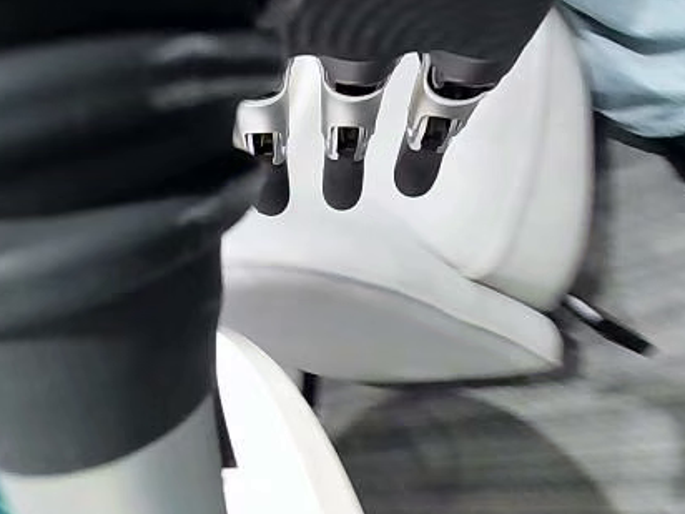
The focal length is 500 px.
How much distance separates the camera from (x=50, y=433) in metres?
0.056

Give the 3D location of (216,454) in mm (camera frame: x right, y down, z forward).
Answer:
(-19, 30, 75)

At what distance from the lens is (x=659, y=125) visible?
615mm

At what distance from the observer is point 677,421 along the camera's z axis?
0.570m

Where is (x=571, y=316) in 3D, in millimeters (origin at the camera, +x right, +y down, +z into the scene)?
(297, 78, 682)

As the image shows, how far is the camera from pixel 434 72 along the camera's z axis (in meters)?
0.104

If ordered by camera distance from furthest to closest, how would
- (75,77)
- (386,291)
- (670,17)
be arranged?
(670,17) → (386,291) → (75,77)

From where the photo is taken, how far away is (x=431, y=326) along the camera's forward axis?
45.3 cm

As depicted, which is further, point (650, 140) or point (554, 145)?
point (650, 140)

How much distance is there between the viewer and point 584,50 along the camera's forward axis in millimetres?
574

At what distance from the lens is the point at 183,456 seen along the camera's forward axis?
0.218ft

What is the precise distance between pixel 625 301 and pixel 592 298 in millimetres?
40

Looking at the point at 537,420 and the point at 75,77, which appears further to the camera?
the point at 537,420

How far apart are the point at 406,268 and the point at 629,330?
1.139 feet

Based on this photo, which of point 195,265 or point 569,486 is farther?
point 569,486

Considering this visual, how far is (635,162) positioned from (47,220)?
29.50 inches

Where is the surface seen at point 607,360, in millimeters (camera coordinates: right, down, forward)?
(319, 125, 637)

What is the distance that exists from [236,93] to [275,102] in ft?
0.225

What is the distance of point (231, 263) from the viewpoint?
1.204ft

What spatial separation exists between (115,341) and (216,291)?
15mm

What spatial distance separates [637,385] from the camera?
60.7cm

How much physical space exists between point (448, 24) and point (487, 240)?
1.288 ft

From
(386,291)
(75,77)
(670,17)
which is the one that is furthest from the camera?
(670,17)
